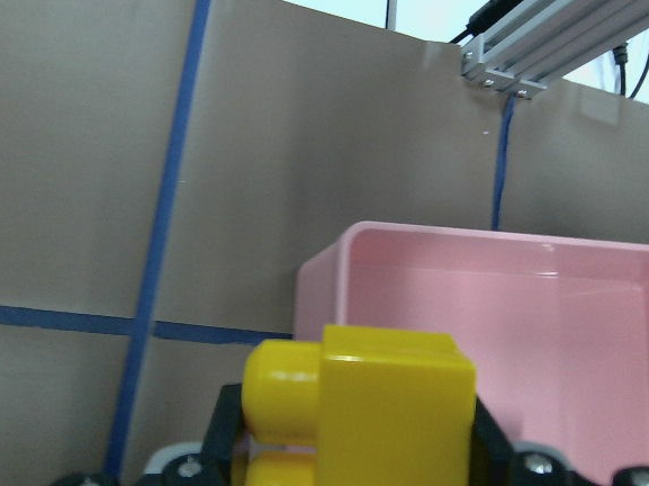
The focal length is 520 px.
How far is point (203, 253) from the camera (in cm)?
32.6
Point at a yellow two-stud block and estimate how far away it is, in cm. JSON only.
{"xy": [381, 398], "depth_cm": 12.9}
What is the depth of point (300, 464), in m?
0.134
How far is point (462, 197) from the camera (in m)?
0.397
